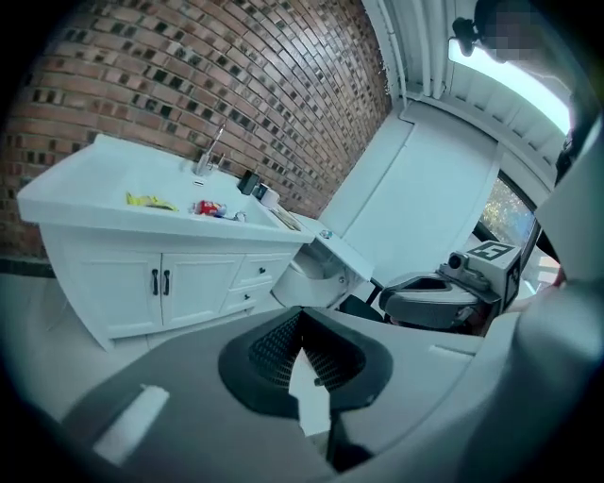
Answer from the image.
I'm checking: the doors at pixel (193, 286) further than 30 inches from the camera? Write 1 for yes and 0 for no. 0
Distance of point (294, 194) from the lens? approx. 1.177 metres
